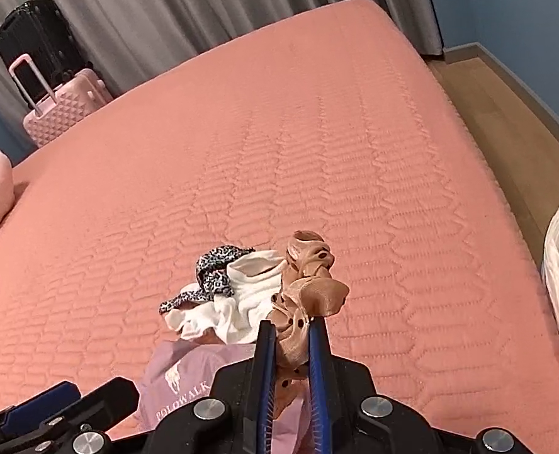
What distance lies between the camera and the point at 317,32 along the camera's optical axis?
0.897 metres

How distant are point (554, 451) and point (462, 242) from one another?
0.192 m

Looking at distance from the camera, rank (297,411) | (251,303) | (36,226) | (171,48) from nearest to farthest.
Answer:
(297,411) → (251,303) → (36,226) → (171,48)

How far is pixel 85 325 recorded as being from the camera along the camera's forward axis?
0.458m

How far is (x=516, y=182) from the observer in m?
0.934

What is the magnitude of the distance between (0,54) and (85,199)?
4.629 ft

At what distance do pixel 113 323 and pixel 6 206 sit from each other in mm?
939

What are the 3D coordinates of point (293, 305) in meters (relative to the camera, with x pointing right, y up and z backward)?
(0.004, -0.023, -0.115)

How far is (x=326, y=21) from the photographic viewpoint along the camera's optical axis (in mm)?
959

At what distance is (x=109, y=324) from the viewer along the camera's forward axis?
438 mm

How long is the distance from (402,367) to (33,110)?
194.6 cm

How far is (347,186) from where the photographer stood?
424mm

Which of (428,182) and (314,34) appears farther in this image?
(314,34)

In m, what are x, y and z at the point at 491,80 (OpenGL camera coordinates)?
(0.832, 0.590, -1.304)

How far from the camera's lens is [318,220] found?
0.404 meters

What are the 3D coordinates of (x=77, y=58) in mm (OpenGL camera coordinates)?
(-975, 813, -1573)

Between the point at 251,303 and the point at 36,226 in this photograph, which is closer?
the point at 251,303

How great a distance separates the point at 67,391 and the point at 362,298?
23.6 centimetres

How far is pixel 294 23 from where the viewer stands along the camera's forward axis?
1.060 meters

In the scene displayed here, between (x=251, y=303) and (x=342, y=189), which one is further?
(x=342, y=189)

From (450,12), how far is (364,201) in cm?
147.9

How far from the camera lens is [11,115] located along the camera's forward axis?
6.008 ft

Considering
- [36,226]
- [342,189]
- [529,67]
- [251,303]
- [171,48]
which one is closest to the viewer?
[251,303]
